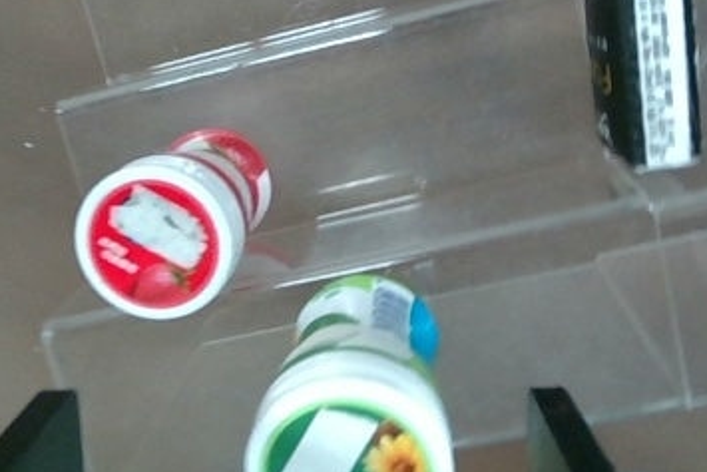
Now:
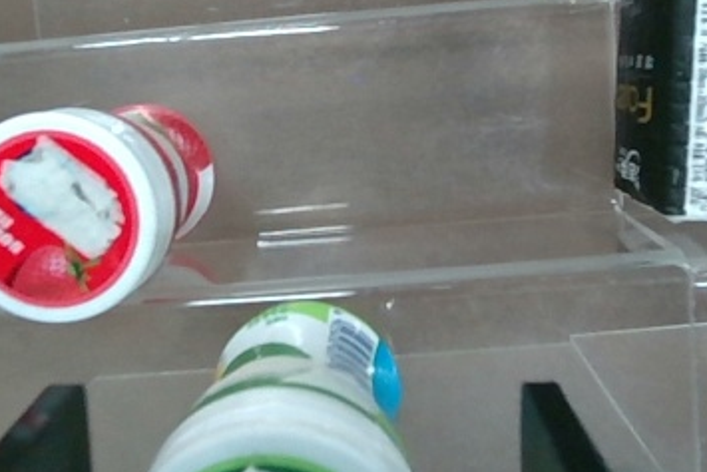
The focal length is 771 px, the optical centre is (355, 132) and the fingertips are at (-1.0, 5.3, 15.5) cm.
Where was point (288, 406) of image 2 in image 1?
[344, 364]
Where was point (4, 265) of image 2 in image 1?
[126, 282]
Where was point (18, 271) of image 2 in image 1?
[137, 285]
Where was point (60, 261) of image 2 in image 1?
[166, 274]
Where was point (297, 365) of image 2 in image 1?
[349, 330]
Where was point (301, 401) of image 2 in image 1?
[353, 359]
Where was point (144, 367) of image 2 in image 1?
[242, 331]
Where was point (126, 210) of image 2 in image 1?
[207, 230]
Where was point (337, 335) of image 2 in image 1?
[379, 301]
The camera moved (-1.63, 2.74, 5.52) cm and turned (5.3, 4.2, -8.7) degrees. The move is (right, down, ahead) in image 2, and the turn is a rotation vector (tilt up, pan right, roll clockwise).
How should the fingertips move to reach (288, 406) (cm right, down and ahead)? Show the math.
Same point in image 1: (344, 364)
Lens distortion: small
With the camera's turn undone = (344, 364) rotated by (-5.3, -4.2, 8.7) degrees = (244, 437)
Shift in x = 244 - 288 = -44 px
Pixels from centre = 244 - 355 = -111 px
Depth = (focal length × move right - pixels from centre × move ahead) / shift = (771 × (-1.63) - (-111) × 5.52) / (-44) = (-1256.73 - (-612.72)) / (-44) = -644.01 / (-44) = 14.6 cm
Right of the camera = (x - centre x) × depth / focal length = (288 - 355) × 14.6 / 771 = -1.3 cm
Down from the camera = (y - centre y) × depth / focal length = (406 - 132) × 14.6 / 771 = 5.2 cm
Offset = (right, down, depth) - fingertips = (-1.3, 5.2, 14.6) - (-1.0, 5.3, 15.5) = (-0.3, -0.1, -0.9) cm
Would the fingertips close on that exact spot? yes
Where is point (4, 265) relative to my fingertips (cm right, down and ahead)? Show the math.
Same point in image 1: (126, 282)
Lens distortion: small
With the camera's turn undone = (126, 282) rotated by (-5.3, -4.2, 8.7) degrees = (31, 319)
Shift in y = 319 - 265 = 54 px
Pixels from centre = 319 - 132 = 187 px
Depth = (focal length × move down - pixels from centre × move ahead) / shift = (771 × 2.74 - 187 × 5.52) / 54 = (2112.54 - 1032.24) / 54 = 1080.3 / 54 = 20.0 cm
Right of the camera = (x - centre x) × depth / focal length = (4 - 355) × 20.0 / 771 = -9.1 cm
Down from the camera = (y - centre y) × depth / focal length = (265 - 132) × 20.0 / 771 = 3.5 cm
Offset = (right, down, depth) - fingertips = (-9.1, 3.5, 20.0) - (-1.0, 5.3, 15.5) = (-8.1, -1.8, 4.5) cm
Would the fingertips close on that exact spot? no
